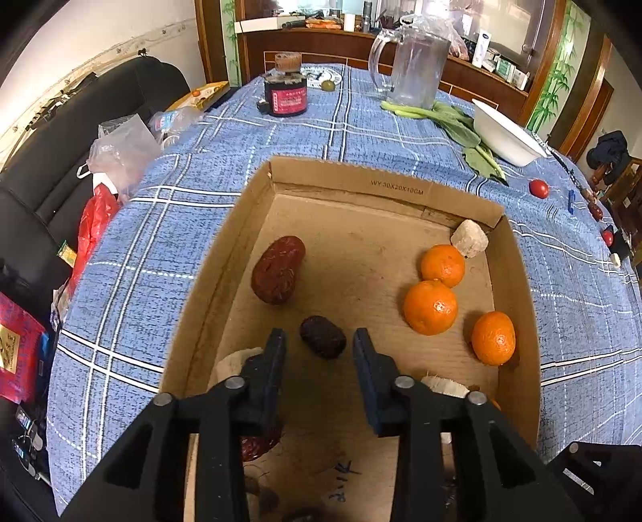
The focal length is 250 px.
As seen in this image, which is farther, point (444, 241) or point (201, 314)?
point (444, 241)

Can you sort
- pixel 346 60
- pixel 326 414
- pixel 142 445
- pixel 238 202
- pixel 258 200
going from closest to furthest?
1. pixel 142 445
2. pixel 326 414
3. pixel 238 202
4. pixel 258 200
5. pixel 346 60

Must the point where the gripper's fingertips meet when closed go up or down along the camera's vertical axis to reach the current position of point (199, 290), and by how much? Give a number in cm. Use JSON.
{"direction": "up", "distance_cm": 2.4}

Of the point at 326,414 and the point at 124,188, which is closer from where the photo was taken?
the point at 326,414

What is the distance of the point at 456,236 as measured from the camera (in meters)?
0.18

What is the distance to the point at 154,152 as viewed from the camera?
505mm

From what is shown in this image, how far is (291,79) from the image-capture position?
24.5 cm

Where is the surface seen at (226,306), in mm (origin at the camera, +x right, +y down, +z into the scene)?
(-59, 22, 147)

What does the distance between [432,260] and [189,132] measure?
1.022 feet

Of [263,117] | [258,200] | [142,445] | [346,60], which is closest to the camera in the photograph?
[142,445]

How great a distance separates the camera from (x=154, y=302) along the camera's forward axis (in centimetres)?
14.9

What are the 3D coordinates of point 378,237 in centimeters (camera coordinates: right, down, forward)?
(4.4, -2.6, 18.4)

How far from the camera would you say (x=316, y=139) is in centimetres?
25.3

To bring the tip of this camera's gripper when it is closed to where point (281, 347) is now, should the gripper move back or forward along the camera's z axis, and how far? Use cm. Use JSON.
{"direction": "back", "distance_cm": 2.4}

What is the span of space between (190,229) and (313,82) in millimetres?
370

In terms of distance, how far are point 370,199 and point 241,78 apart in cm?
121.8

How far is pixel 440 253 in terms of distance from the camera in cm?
15.0

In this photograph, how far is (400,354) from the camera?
0.14 metres

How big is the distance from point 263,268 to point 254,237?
1.77 inches

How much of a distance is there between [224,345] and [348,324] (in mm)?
78

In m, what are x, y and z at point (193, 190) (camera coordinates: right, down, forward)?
(-0.118, -0.074, 0.199)

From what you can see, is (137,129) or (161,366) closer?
(161,366)

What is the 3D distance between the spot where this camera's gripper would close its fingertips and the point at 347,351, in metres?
0.02

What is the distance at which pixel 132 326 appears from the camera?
0.449 ft

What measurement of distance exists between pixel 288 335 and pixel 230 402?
0.255ft

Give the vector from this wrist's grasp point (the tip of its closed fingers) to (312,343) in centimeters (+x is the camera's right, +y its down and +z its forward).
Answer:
(-0.4, 0.5, 0.1)

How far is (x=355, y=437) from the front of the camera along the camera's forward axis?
0.372ft
